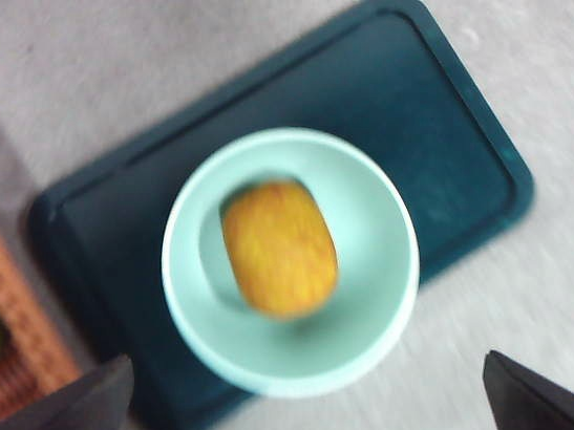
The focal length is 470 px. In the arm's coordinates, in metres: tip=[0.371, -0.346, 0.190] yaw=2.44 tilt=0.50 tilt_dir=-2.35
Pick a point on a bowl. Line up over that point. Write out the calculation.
Bowl: pixel (315, 353)
Spot straight below the gripper: (302, 342)
Error right in the picture ~ 0.006 m
Error up in the picture ~ -0.005 m
Picture right, in the arm's axes = (cos(yaw), sin(yaw)) = (cos(2.44), sin(2.44)) = (-0.764, 0.645)
Picture up, in the arm's axes = (-sin(yaw), cos(yaw)) = (-0.645, -0.764)
Move = error right * picture right + error up * picture up = 0.006 * (-0.764, 0.645) + (-0.005) * (-0.645, -0.764) = (-0.001, 0.008) m
Goal = tip + move = (0.371, -0.346) + (-0.001, 0.008) = (0.370, -0.338) m
Length of the move = sqrt((-0.001)**2 + 0.008**2) = 0.008 m
Already lined up (within 0.02 m)? 0.008 < 0.02, so yes
